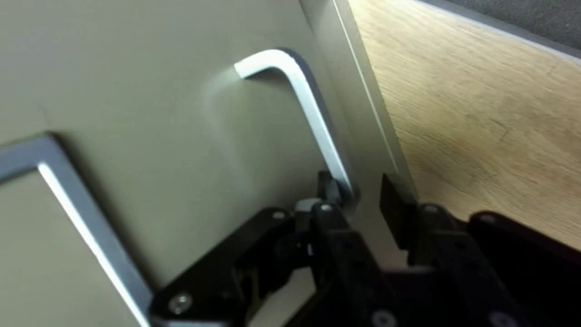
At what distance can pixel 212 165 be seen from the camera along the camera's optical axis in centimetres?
15.3

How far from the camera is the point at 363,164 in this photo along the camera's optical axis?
27.9 centimetres

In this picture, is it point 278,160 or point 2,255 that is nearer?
point 2,255

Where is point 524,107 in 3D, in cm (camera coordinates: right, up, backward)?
(21.4, 5.2, -30.8)

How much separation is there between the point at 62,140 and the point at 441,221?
13.3 cm

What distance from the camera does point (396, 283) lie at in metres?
0.091

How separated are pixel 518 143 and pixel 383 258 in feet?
0.600

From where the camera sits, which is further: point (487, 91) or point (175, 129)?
point (487, 91)

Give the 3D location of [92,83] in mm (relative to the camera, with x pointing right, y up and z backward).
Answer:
(-72, 29, -120)

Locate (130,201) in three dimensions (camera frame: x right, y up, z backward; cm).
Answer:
(-6.0, -1.4, -12.4)

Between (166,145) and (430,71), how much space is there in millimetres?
283

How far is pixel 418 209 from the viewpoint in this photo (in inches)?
5.06

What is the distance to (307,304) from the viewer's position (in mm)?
84

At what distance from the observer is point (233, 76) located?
0.565ft

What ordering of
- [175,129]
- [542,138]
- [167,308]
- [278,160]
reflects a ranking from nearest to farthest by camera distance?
[167,308]
[175,129]
[278,160]
[542,138]

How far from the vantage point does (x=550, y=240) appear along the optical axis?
0.109m

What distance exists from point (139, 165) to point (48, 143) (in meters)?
0.030

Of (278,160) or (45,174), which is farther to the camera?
(278,160)

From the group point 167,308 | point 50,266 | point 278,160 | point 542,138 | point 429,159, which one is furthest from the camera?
point 429,159

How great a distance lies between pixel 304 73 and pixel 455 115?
9.62 inches

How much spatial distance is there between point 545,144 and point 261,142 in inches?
11.32

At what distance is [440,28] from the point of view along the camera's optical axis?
12.31 inches

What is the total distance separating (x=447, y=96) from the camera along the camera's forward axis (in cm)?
33.3
